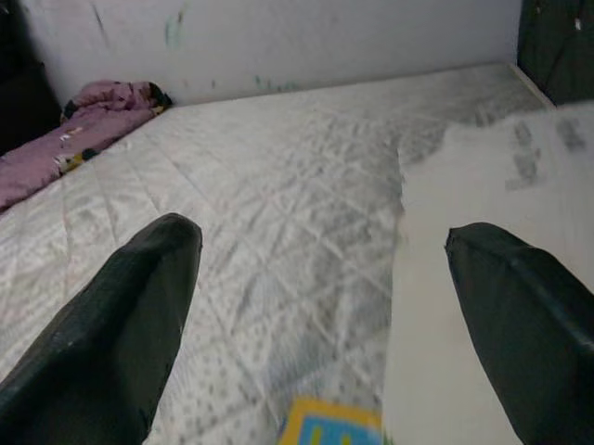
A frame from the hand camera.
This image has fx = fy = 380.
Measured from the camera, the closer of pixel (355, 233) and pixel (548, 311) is pixel (548, 311).
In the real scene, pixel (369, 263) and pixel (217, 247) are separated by 253 mm, point to point.
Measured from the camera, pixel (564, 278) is 68 mm away.
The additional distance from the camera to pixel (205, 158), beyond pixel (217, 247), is 352 mm.
